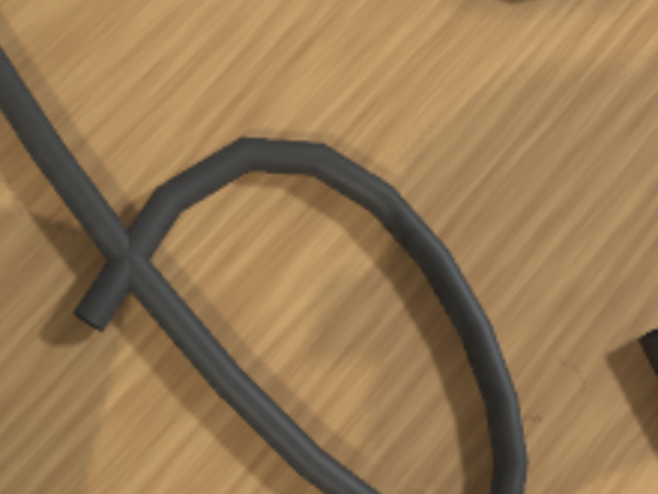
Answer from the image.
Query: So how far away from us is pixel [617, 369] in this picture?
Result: 0.118 m
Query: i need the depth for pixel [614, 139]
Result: 0.128 m
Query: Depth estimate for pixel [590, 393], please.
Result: 0.116 m
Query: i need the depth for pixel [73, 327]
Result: 0.099 m
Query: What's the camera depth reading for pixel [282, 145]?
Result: 0.108 m
